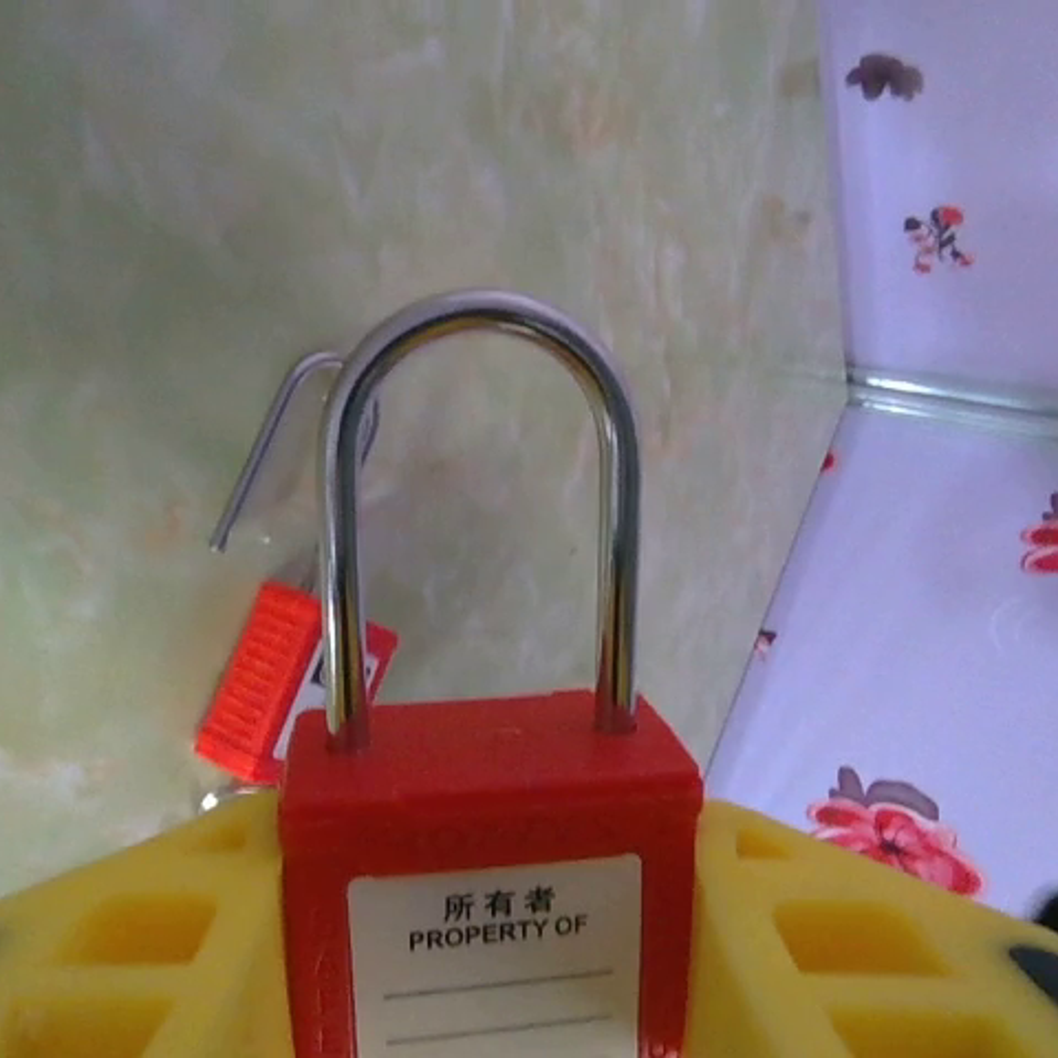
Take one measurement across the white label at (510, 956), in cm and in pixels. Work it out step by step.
Actual size ≈ 2.6 cm
Edge pixels: (353, 956), (638, 956)
Size in pixels = 638 − 353 = 285 px
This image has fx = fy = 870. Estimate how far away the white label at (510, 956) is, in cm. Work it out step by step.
Distance from the camera = focal length × actual size ÷ size in pixels = 870 × 2.6 ÷ 285 = 7.9 cm
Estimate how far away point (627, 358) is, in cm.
35.7
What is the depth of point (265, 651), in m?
0.208
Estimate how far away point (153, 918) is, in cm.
6.9
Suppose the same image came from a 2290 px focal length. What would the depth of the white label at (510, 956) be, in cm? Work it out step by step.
Distance from the camera = focal length × actual size ÷ size in pixels = 2290 × 2.6 ÷ 285 = 20.9 cm
